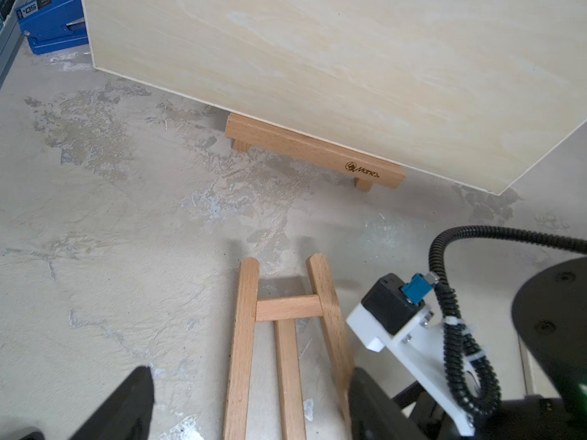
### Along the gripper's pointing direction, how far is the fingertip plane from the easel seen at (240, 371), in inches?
~4.1 in

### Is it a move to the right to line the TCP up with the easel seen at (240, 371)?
no

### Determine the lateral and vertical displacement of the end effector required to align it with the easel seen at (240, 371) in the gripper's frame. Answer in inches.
0.5 in to the left, 5.3 in down

